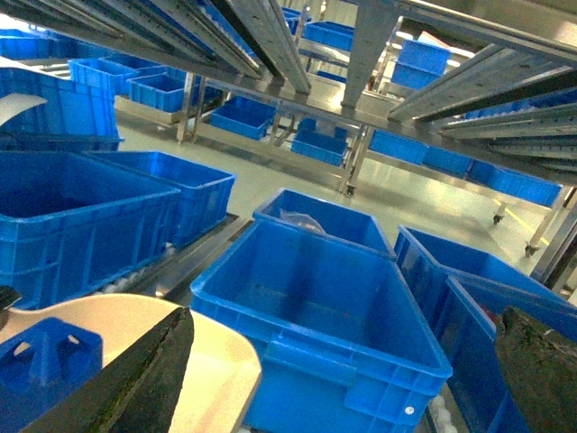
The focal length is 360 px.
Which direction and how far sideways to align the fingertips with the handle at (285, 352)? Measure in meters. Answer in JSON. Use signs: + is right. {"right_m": -0.024}
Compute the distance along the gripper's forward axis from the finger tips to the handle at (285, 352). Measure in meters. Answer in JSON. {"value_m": 0.188}
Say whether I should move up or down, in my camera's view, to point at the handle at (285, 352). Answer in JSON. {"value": "down"}
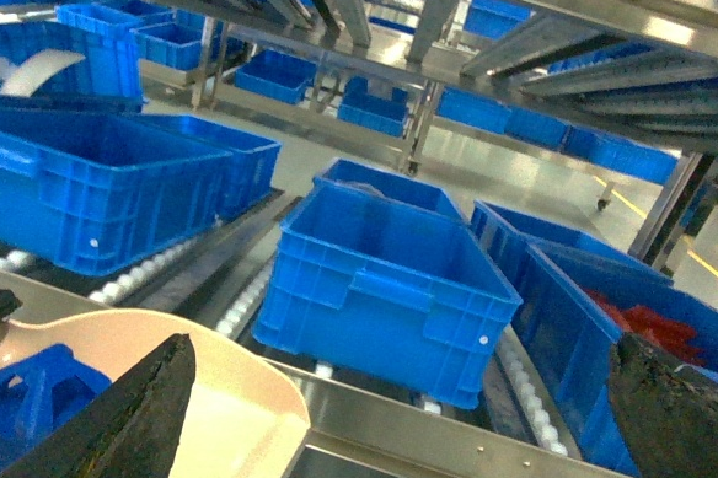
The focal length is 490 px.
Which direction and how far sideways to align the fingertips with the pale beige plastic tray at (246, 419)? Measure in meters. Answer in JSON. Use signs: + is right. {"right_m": -0.069}
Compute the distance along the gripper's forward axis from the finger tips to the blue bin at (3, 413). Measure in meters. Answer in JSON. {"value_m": 0.059}
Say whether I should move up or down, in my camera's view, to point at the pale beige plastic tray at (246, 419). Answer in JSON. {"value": "down"}
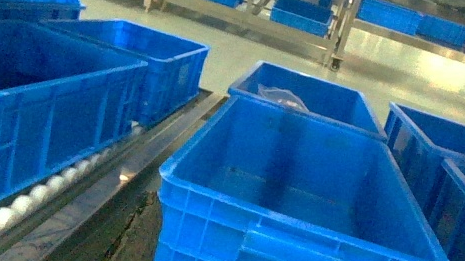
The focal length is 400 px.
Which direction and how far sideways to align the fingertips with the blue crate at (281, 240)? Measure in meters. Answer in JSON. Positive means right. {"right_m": -0.006}
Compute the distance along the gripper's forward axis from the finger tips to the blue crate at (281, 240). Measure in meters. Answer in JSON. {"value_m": 0.189}
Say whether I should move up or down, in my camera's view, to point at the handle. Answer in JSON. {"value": "down"}
